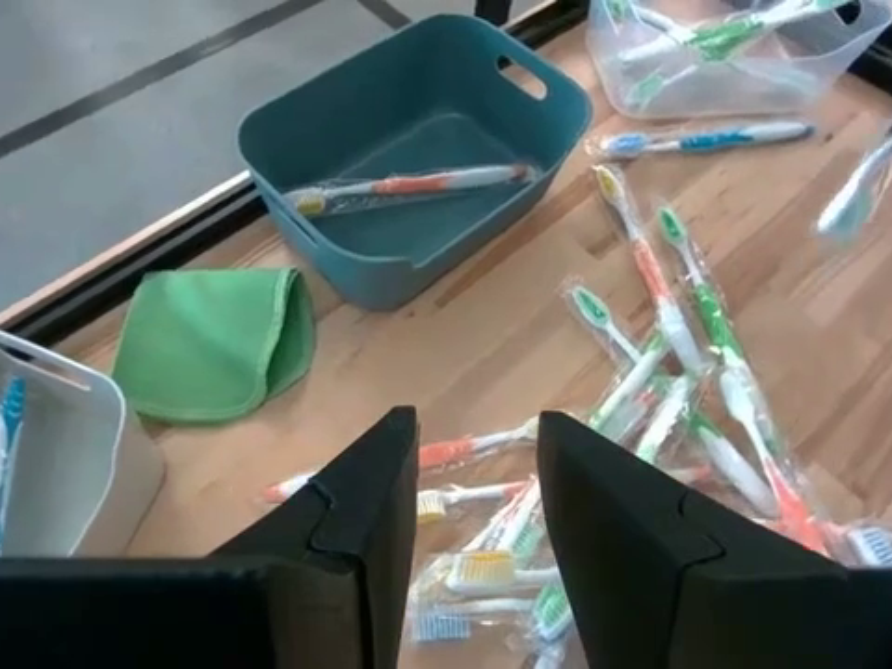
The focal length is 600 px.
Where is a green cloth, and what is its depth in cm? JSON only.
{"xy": [216, 344], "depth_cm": 35.9}
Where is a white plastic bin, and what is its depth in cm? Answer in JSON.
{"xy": [88, 480], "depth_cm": 32.6}
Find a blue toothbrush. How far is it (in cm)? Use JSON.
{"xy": [10, 419], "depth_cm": 30.5}
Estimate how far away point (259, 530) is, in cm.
6.5
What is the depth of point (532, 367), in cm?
37.8
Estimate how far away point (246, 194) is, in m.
0.417
